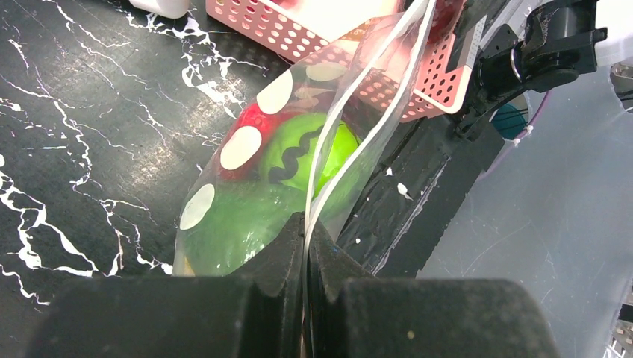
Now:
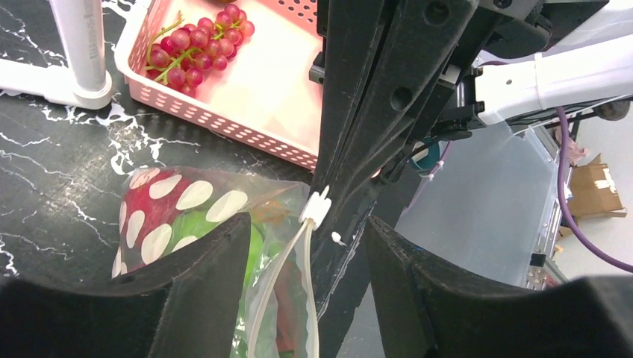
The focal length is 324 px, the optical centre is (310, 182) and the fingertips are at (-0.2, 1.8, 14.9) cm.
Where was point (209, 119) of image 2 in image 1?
[287, 35]
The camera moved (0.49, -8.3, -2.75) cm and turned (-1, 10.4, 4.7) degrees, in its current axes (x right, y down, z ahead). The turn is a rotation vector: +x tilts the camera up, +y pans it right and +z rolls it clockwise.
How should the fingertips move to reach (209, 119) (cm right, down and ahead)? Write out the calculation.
In image 1: (287, 35)
Lens distortion: small
With the camera's turn undone = (287, 35) rotated by (1, -10.4, -4.7) degrees = (213, 28)
Parallax in y = 28 - 119 = -91 px
Pixels from centre = 28 - 182 = -154 px
Depth = (focal length * move down - pixels from centre * move ahead) / parallax = (324 * (-8.3) - (-154) * (-2.75)) / (-91) = (-2689.2 - 423.5) / (-91) = -3112.7 / (-91) = 34.2 cm
Right of the camera = (x - centre x) * depth / focal length = (209 - 310) * 34.2 / 324 = -10.7 cm
Down from the camera = (y - centre y) * depth / focal length = (119 - 182) * 34.2 / 324 = -6.7 cm
From the fingertips = (right, down, depth) - fingertips = (-10.7, -6.7, 34.2) - (-0.2, 1.8, 14.9) = (-10.5, -8.5, 19.3) cm
Between the fingers? no
